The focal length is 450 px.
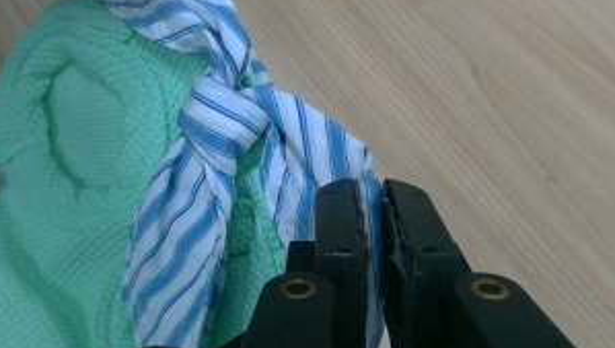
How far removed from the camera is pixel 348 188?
0.089m

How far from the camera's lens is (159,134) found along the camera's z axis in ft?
0.454

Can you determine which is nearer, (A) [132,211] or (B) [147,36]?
(B) [147,36]

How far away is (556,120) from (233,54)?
0.475 feet

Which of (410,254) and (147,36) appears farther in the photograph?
(147,36)

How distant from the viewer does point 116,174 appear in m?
0.152

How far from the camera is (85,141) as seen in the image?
0.522 feet

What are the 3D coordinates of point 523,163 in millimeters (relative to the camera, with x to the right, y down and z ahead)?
(86, -4, 174)

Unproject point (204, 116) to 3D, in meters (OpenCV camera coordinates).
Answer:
(-0.021, -0.012, 0.095)

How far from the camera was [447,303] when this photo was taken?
0.072 metres

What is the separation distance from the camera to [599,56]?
7.66 inches

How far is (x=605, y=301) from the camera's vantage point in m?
0.153

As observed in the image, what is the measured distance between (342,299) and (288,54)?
0.139m

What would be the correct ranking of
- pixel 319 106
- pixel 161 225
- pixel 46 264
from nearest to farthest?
pixel 161 225
pixel 46 264
pixel 319 106

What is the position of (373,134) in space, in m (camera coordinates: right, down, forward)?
(0.026, -0.015, 0.178)

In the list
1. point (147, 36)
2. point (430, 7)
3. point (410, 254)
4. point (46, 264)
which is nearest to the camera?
point (410, 254)

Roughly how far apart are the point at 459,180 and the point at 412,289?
10.7 cm

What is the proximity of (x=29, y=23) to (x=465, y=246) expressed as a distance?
7.94 inches

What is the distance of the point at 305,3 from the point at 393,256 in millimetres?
152

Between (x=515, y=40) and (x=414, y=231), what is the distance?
0.156m

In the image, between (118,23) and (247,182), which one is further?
(118,23)

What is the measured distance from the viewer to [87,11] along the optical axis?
0.150 metres

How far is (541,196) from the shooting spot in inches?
6.64
